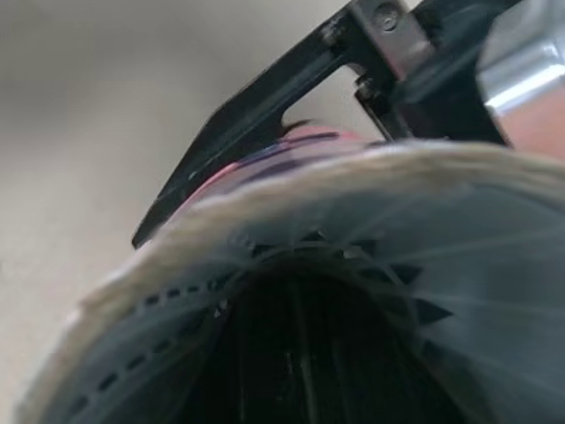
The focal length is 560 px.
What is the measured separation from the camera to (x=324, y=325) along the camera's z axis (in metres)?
0.068

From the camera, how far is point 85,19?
19.2 cm

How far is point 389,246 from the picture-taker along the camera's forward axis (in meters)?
0.075

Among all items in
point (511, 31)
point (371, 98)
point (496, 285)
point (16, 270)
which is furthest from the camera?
point (16, 270)

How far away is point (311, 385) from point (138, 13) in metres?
0.176

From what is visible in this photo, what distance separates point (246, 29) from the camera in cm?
22.0

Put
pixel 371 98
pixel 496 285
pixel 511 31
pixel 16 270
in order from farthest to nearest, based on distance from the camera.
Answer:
pixel 16 270 → pixel 371 98 → pixel 511 31 → pixel 496 285

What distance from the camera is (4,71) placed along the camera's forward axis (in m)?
0.174

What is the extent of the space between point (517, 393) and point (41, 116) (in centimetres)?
15.8

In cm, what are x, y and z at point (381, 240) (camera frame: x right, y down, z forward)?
(1.3, 0.4, 7.4)

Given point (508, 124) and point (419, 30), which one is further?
point (419, 30)

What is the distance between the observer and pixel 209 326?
69 mm

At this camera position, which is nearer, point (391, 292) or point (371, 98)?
point (391, 292)

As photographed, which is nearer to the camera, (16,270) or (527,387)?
(527,387)

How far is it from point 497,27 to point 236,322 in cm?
6.9

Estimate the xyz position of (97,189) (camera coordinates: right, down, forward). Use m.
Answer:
(-0.059, -0.007, 0.174)

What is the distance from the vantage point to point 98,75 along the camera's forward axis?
0.187 m

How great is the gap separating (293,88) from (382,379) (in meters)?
0.070

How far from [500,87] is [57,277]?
130 millimetres

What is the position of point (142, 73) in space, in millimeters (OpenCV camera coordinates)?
(-49, -49, 194)

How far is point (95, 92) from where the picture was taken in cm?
18.4

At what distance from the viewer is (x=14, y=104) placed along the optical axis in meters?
0.172
